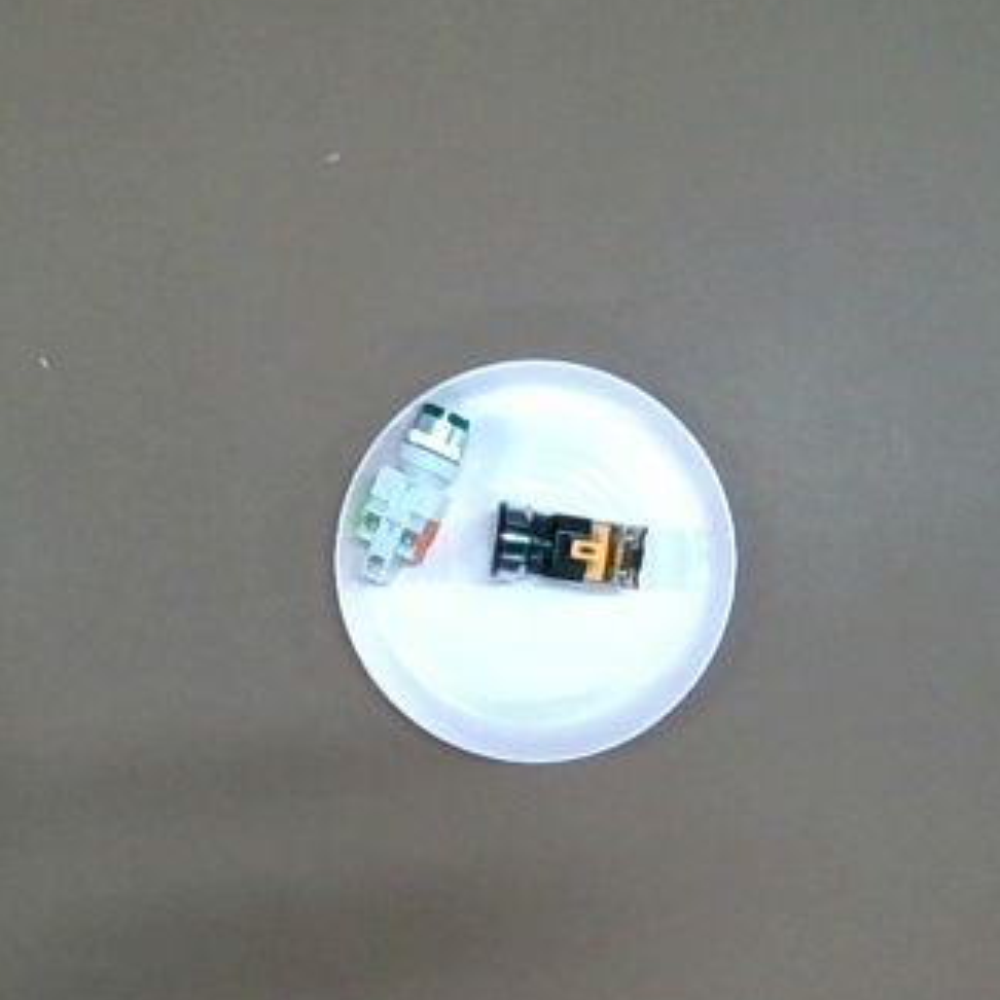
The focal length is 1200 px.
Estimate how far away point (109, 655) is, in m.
0.576
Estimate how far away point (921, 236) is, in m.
0.550
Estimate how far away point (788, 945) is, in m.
0.578
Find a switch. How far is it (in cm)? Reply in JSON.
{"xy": [569, 550], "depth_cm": 52.8}
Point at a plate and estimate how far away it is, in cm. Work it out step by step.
Pixel: (529, 702)
Opposite edges: (334, 563), (736, 563)
Size in the image = 736 - 334 = 402 px
Physical size ≈ 18.5 cm
Distance from the camera = focal length × physical size / size in the image = 1200 × 18.5 / 402 = 55.2 cm
